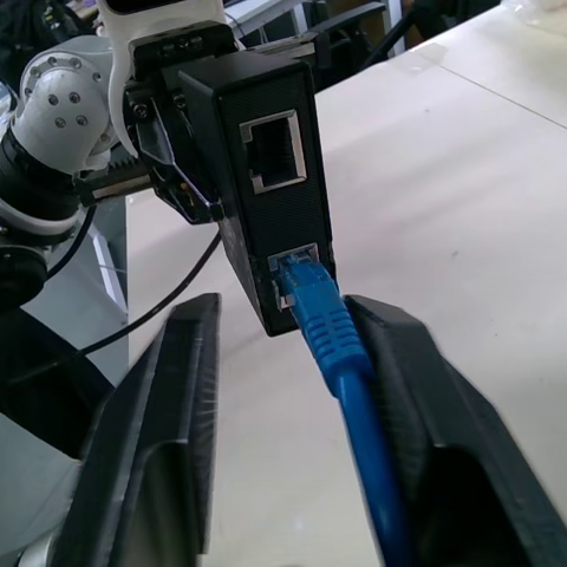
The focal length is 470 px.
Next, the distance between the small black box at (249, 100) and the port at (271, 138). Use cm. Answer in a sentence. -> The small black box at (249, 100) and the port at (271, 138) sit about 1 centimeter from each other.
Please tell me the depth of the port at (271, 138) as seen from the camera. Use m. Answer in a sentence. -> The port at (271, 138) lies at roughly 0.10 meters from the camera.
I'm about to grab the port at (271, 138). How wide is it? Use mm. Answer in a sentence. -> A gripper closing on the port at (271, 138) needs an opening of about 12 millimeters.
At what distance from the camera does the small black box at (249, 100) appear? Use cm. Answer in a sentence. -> Along the camera's viewing axis, the small black box at (249, 100) is 10 centimeters out.
